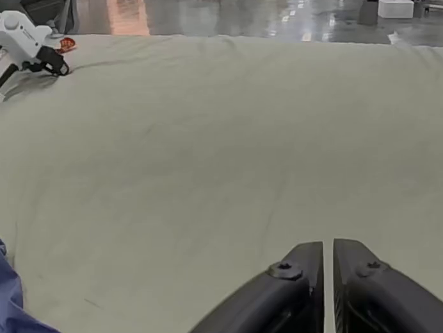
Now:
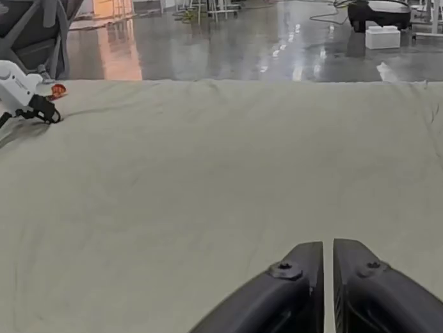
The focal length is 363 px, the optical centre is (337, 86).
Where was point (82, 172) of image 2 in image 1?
[90, 124]
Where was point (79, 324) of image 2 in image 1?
[82, 284]
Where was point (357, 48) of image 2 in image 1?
[369, 16]
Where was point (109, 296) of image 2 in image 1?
[116, 252]
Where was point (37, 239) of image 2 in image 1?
[40, 191]
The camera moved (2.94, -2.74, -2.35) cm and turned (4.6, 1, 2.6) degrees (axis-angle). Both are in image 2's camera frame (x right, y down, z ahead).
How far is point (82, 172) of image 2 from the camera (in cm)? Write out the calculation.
In image 1: (90, 124)
Lens distortion: too large to triangulate
Depth by eye ~ 50.6 cm
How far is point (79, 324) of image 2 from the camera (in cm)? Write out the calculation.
In image 1: (82, 284)
Lens distortion: too large to triangulate
Depth by eye ~ 24.7 cm
